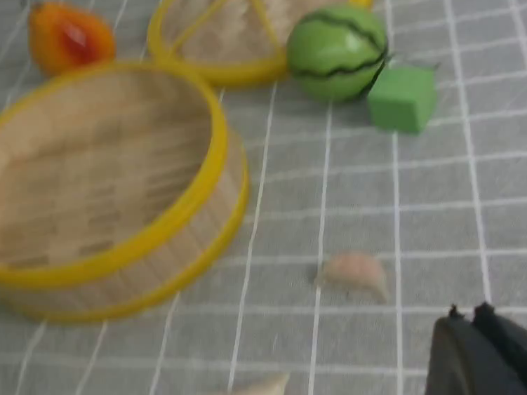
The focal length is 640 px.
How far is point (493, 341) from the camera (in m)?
0.098
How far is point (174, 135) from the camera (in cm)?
49.5
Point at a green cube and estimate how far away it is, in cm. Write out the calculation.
Location: (401, 97)
Edge pixels: (397, 131), (406, 65)
Size in pixels = √((406 − 397)² + (131 − 65)²) = 67 px
Actual size ≈ 4.6 cm
Depth = focal length × actual size ÷ size in pixels = 640 × 4.6 ÷ 67 = 43.9 cm
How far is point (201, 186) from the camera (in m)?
0.403
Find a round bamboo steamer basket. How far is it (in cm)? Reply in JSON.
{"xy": [96, 193], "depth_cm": 47.9}
